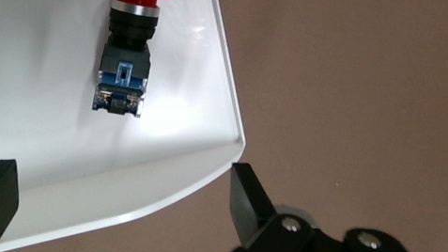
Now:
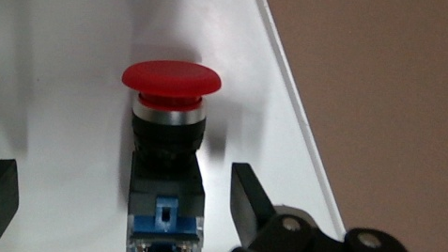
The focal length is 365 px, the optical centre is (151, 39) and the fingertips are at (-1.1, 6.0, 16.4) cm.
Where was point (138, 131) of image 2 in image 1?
[113, 18]
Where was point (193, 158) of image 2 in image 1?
[146, 45]
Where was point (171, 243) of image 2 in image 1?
[124, 94]
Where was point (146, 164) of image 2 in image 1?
[114, 41]
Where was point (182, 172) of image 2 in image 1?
[138, 50]
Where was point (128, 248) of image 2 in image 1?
[95, 95]
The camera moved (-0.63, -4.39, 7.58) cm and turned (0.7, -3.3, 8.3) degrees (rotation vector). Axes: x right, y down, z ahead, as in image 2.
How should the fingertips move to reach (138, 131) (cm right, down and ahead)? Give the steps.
Same point in image 1: (113, 18)
Lens distortion: small
Corrected for the turn = (113, 18) rotated by (-0.7, 3.3, -8.3) degrees = (132, 27)
Shift in y = 27 - 131 = -104 px
Pixels from centre = 27 - 39 = -12 px
Depth = (focal length * move down - pixels from centre * move ahead) / shift = (365 * (-4.39) - (-12) * 7.58) / (-104) = (-1602.35 - (-90.96)) / (-104) = -1511.39 / (-104) = 14.5 cm
Right of the camera = (x - centre x) * depth / focal length = (138 - 151) * 14.5 / 365 = -0.5 cm
Down from the camera = (y - centre y) * depth / focal length = (131 - 39) * 14.5 / 365 = 3.7 cm
Offset = (right, down, depth) - fingertips = (-0.5, 3.7, 14.5) - (-1.1, 6.0, 16.4) = (0.6, -2.3, -1.9) cm
Would closing now pinch that exact spot? no
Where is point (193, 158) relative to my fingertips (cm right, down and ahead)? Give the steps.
Same point in image 1: (146, 45)
Lens distortion: small
Corrected for the turn = (146, 45) rotated by (-0.7, 3.3, -8.3) degrees = (168, 49)
Shift in y = 49 - 158 = -109 px
Pixels from centre = 49 - 39 = 10 px
Depth = (focal length * move down - pixels from centre * move ahead) / shift = (365 * (-4.39) - 10 * 7.58) / (-109) = (-1602.35 - 75.8) / (-109) = -1678.15 / (-109) = 15.4 cm
Right of the camera = (x - centre x) * depth / focal length = (193 - 151) * 15.4 / 365 = 1.8 cm
Down from the camera = (y - centre y) * depth / focal length = (158 - 39) * 15.4 / 365 = 5.0 cm
Offset = (right, down, depth) - fingertips = (1.8, 5.0, 15.4) - (-1.1, 6.0, 16.4) = (2.9, -1.0, -1.0) cm
Would closing now pinch that exact spot? maybe
